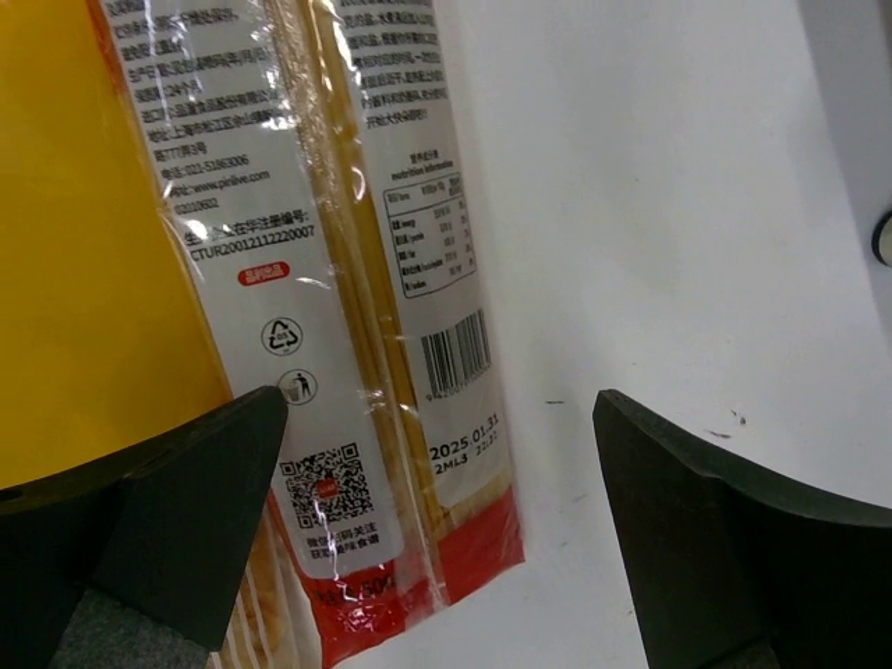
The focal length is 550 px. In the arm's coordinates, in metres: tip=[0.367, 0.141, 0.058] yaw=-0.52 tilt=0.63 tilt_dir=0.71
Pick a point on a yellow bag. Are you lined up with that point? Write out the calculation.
Yellow bag: at (84, 237)
Where the gripper would land if lowered vertically: (427, 381)
Gap right in the image ≈ -0.086 m
Gap up in the image ≈ 0.044 m
Image right, in the arm's axes = (cos(yaw), sin(yaw)) = (cos(-0.52), sin(-0.52)) = (0.868, -0.497)
Image up, in the arm's axes = (-sin(yaw), cos(yaw)) = (0.497, 0.868)
Move = gap right × image right + gap up × image up = -0.086 × (0.868, -0.497) + 0.044 × (0.497, 0.868) = (-0.053, 0.081) m
New position = tip + move = (0.367, 0.141) + (-0.053, 0.081) = (0.314, 0.222) m
Length of the move = √((-0.053)² + 0.081²) = 0.097 m
Lined up (within 0.02 m)? 0.097 ≥ 0.02, so no
